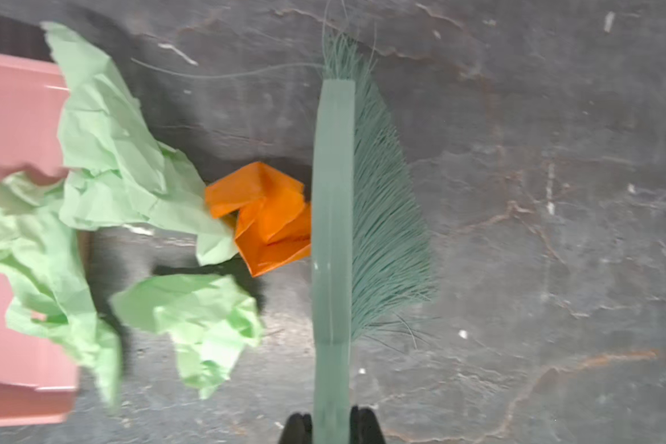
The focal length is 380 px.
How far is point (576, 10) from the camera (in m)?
0.185
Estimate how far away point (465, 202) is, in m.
0.193
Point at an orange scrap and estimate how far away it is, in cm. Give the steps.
Location: (258, 191)
Edges: (241, 168), (288, 262)
Apparent size = √((288 - 241)² + (262 - 168)²) = 105 px
True size ≈ 4.2 cm
Depth = focal length · true size / apparent size = 380 · 4.2 / 105 = 15.2 cm
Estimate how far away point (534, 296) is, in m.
0.209
